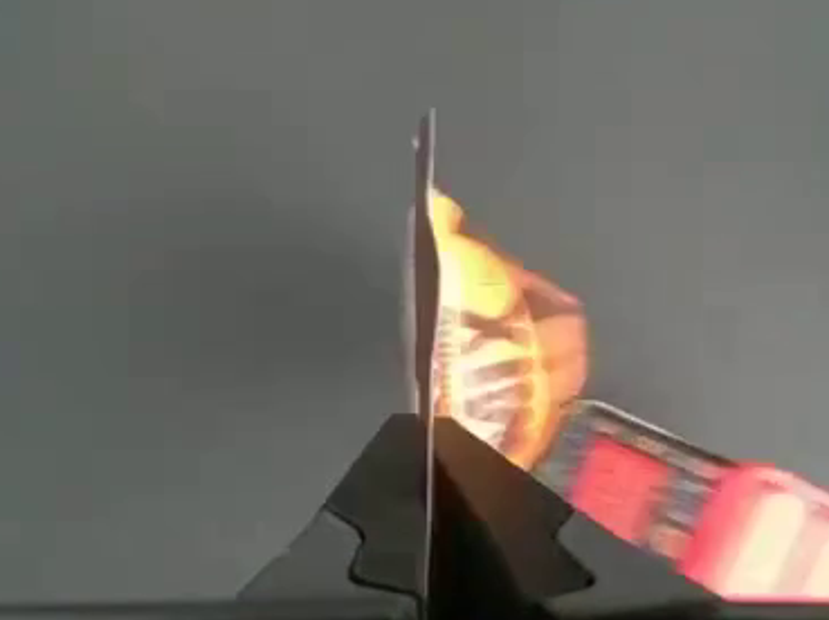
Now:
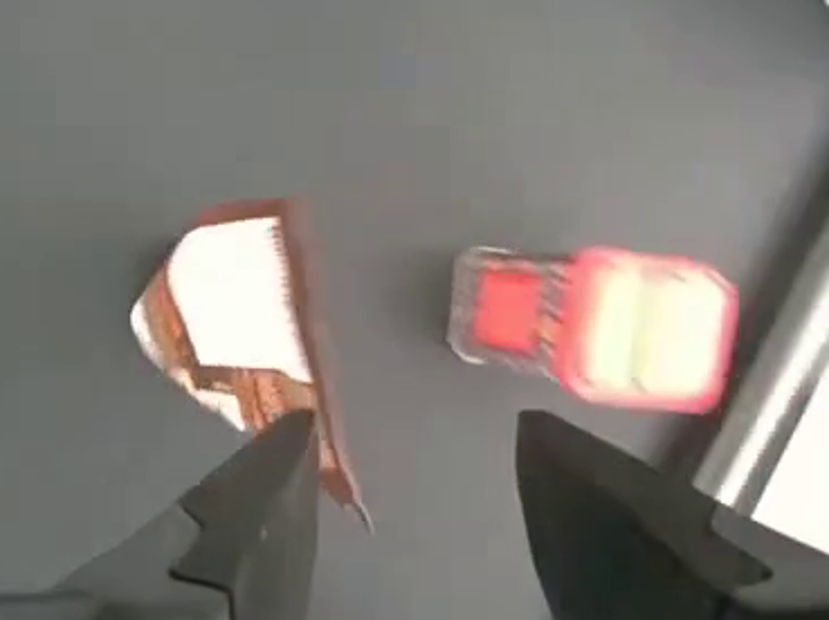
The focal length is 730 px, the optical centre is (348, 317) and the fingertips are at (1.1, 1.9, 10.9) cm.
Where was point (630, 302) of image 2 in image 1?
[788, 535]
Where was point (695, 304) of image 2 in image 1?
out of view
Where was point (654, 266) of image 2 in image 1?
[827, 502]
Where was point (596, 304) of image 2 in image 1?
[743, 529]
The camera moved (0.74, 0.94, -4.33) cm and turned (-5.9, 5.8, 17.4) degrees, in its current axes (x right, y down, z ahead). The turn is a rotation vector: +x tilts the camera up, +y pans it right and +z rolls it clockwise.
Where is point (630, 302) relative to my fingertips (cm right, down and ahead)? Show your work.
Match in image 1: (788, 535)
Lens distortion: small
With the camera's turn undone = (788, 535) rotated by (5.9, -5.8, -17.4) degrees = (718, 327)
Disparity in x = 718 - 630 = 88 px
Pixels from centre = 718 - 348 = 370 px
Depth = (focal length * move right - pixels from centre * move ahead) / disparity = (730 * 0.74 - 370 * (-4.33)) / 88 = (540.2 - (-1602.1)) / 88 = 2142.3 / 88 = 24.3 cm
Right of the camera = (x - centre x) * depth / focal length = (630 - 348) * 24.3 / 730 = 9.4 cm
Down from the camera = (y - centre y) * depth / focal length = (302 - 317) * 24.3 / 730 = -0.5 cm
Offset = (right, down, depth) - fingertips = (9.4, -0.5, 24.3) - (1.1, 1.9, 10.9) = (8.3, -2.4, 13.4) cm
Between the fingers? no
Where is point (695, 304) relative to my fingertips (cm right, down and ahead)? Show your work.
Match in image 1: out of view, so can't triangulate
Depth ~ 24.8 cm
Right of the camera = (x - centre x) * depth / focal length = (695 - 348) * 24.8 / 730 = 11.8 cm
Down from the camera = (y - centre y) * depth / focal length = (304 - 317) * 24.8 / 730 = -0.4 cm
Offset = (right, down, depth) - fingertips = (11.8, -0.4, 24.8) - (1.1, 1.9, 10.9) = (10.7, -2.3, 13.9) cm
Between the fingers? no
